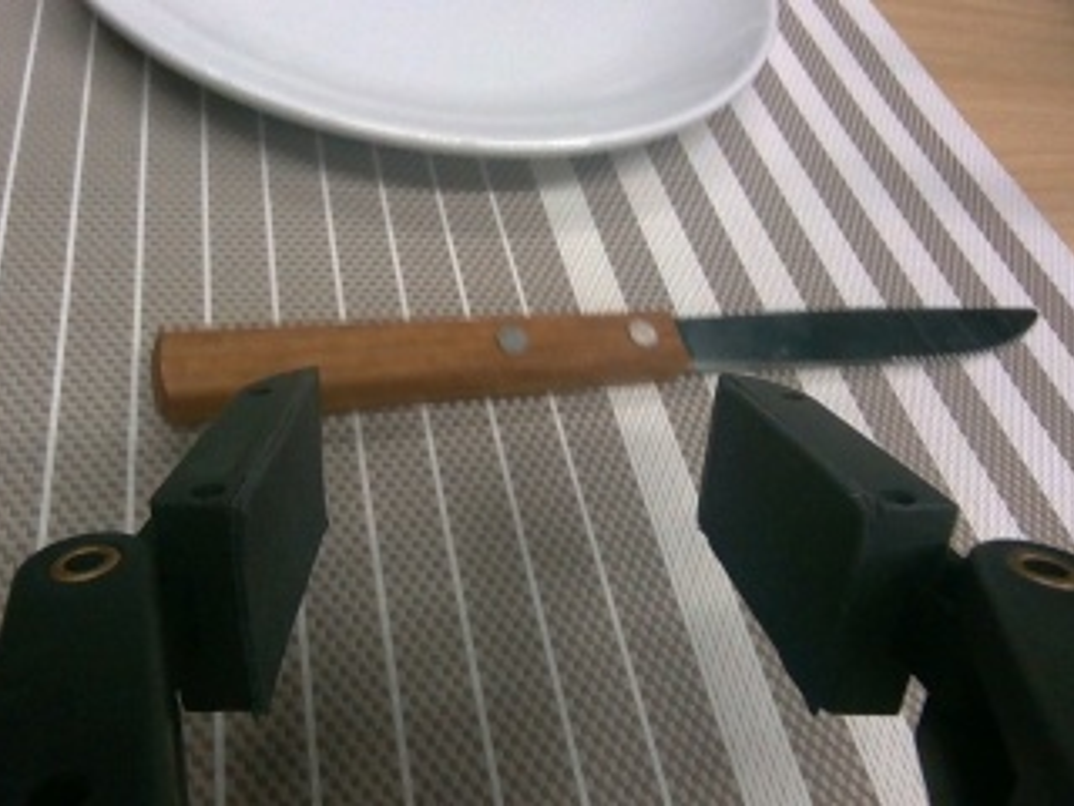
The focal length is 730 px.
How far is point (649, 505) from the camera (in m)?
0.13
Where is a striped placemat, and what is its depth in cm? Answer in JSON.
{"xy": [48, 206], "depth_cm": 14.6}
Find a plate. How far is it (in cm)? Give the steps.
Position in the image: (461, 75)
Opposite edges: (196, 78), (750, 78)
Apparent size = 750 − 196 = 554 px
Real size ≈ 13.3 cm
Distance from the camera = focal length × real size ÷ apparent size = 730 × 13.3 ÷ 554 = 17.5 cm
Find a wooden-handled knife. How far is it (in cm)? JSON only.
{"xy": [441, 361], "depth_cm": 13.4}
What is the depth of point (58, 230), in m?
0.14
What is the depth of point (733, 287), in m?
0.17
